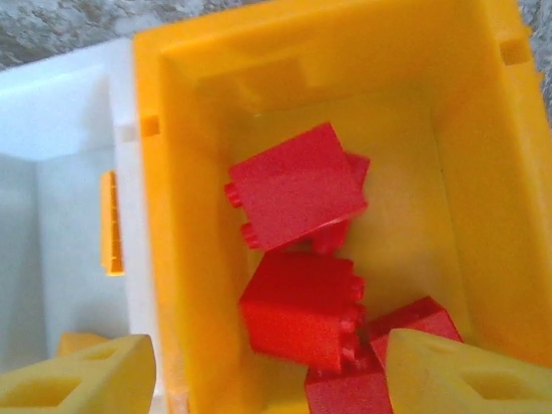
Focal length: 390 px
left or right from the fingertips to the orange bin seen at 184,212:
left
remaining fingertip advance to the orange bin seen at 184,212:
49 millimeters
